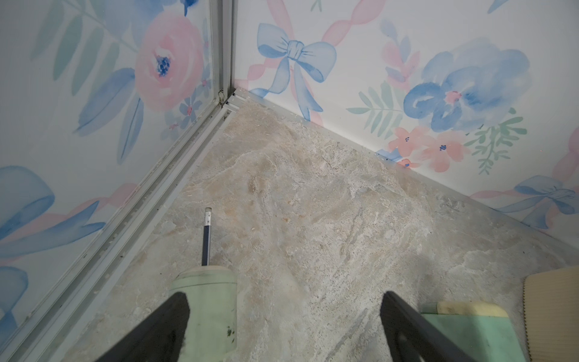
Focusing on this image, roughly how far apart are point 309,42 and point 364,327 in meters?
0.403

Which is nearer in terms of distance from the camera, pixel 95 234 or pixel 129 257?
pixel 129 257

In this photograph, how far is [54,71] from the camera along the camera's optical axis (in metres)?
0.162

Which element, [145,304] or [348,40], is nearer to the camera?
[145,304]

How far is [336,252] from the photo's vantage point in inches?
11.71

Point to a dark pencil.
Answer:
(207, 239)

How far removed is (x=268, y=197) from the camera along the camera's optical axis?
1.024 feet

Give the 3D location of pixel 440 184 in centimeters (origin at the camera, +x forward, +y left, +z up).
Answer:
(44.1, -33.7, -0.1)

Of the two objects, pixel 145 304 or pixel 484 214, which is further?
pixel 484 214

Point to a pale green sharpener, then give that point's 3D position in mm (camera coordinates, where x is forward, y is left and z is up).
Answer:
(207, 309), at (153, 59, -89)

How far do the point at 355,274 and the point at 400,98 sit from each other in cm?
28.9

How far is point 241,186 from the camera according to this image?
30.9 cm

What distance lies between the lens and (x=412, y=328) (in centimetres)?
7.1

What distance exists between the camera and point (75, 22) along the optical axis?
0.162 metres

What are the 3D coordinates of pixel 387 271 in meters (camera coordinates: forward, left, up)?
(0.304, -0.153, -0.122)

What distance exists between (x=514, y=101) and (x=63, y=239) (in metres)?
0.629

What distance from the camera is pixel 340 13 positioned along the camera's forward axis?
29.6 cm

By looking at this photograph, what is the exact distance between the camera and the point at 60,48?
0.160m

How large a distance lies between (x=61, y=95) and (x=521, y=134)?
60.7 centimetres
